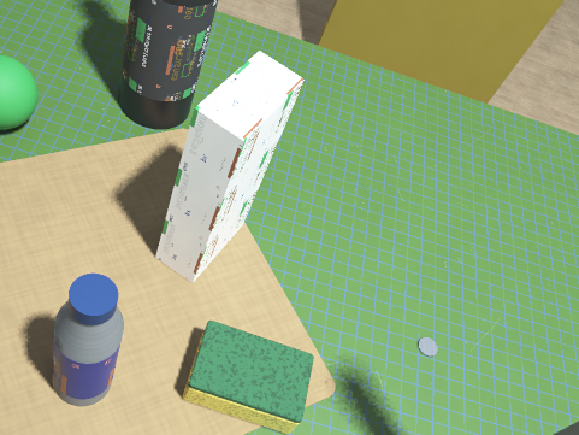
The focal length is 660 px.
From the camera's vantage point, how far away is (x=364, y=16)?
5.672 ft

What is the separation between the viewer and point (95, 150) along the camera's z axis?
2.088ft

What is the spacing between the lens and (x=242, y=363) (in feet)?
1.688

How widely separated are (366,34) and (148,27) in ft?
4.149

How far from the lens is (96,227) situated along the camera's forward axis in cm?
58.6

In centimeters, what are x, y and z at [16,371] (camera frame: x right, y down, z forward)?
(-20.7, 11.7, 48.8)

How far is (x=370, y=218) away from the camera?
694 mm

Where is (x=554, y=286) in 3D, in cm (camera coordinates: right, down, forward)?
(27.9, 7.3, 71.7)

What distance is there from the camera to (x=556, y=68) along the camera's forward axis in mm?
2279

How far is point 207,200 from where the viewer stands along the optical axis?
0.498 metres

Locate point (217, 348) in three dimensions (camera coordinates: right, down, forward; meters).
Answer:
(-0.057, 0.103, 0.515)

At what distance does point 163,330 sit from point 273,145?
17.9 centimetres

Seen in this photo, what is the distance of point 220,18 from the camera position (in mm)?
815

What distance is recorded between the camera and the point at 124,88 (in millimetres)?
656
